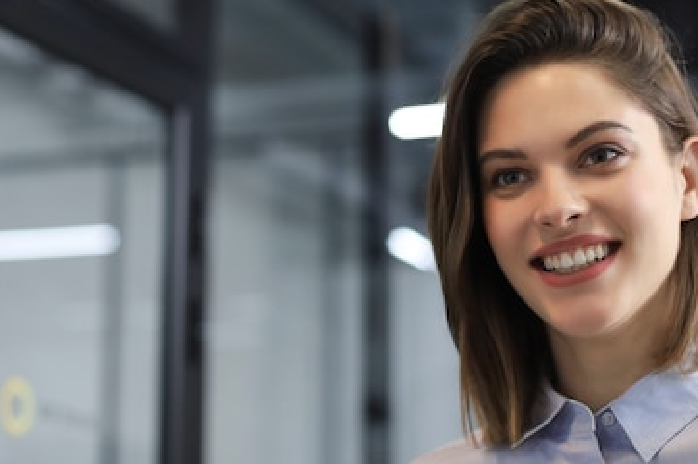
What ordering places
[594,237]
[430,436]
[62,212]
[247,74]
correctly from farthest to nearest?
[430,436], [247,74], [62,212], [594,237]

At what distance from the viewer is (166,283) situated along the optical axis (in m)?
3.63

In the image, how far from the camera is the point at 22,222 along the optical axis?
10.1 feet

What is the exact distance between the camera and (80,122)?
11.0ft

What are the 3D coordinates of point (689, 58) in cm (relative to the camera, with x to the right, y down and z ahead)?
(31, -16, 150)

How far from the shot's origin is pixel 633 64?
1294mm

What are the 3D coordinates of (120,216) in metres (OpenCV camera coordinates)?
(-0.48, -0.03, 3.51)

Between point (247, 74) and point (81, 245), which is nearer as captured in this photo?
point (81, 245)

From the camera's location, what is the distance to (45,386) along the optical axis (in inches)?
124

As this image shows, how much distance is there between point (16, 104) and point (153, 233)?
2.05 feet

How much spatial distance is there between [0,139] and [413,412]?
2229 millimetres

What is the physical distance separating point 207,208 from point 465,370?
2401 millimetres

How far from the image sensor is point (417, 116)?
16.2 ft

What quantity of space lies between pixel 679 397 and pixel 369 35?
3.73 metres

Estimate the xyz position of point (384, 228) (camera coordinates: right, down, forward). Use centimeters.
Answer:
(11, -1, 485)

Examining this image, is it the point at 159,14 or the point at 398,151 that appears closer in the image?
the point at 159,14

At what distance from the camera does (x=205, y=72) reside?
3.79m

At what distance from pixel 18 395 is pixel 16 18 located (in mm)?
691

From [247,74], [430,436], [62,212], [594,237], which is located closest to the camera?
[594,237]

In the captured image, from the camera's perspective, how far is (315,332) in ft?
14.7

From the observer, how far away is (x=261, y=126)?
168 inches

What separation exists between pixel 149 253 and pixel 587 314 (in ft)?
8.01

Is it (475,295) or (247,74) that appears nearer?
(475,295)
